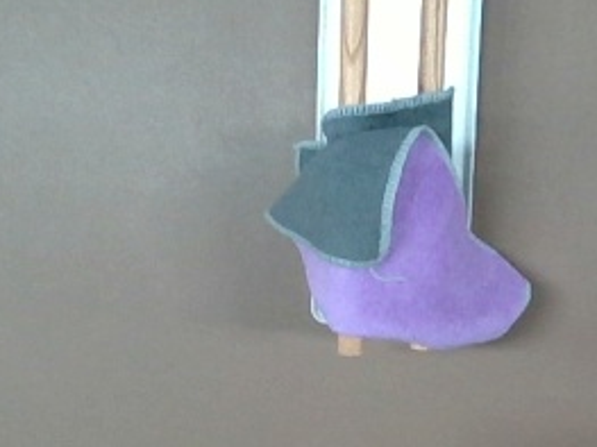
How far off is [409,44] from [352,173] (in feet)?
0.542

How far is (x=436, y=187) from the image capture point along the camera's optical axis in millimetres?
482

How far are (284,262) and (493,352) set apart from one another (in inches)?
6.17

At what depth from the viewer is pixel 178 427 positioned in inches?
24.84

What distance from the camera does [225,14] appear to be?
0.619 m

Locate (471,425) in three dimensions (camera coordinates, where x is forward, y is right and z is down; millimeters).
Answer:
(594, 120, 140)

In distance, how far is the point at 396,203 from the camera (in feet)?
1.550

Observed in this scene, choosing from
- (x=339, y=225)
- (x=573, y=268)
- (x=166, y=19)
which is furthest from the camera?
(x=166, y=19)

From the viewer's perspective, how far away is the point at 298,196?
1.636 feet

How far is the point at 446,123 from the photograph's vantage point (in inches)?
19.74

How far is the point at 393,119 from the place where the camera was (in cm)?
47.8

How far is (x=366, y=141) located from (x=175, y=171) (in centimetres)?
20.1

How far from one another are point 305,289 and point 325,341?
0.127 ft

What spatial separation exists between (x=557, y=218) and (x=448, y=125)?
0.424 ft

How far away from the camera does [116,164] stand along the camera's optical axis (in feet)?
2.081

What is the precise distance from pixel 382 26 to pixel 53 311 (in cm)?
30.1

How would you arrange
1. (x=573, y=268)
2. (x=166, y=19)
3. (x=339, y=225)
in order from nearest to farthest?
(x=339, y=225) < (x=573, y=268) < (x=166, y=19)

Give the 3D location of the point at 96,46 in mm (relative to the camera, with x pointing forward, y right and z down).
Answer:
(635, -132, -115)

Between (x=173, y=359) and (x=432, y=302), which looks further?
(x=173, y=359)

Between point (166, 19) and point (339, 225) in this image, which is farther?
point (166, 19)

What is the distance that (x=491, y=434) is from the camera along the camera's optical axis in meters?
0.591

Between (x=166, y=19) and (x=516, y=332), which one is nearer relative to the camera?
(x=516, y=332)

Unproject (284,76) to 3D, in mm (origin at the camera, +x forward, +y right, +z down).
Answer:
(612, -7, -96)
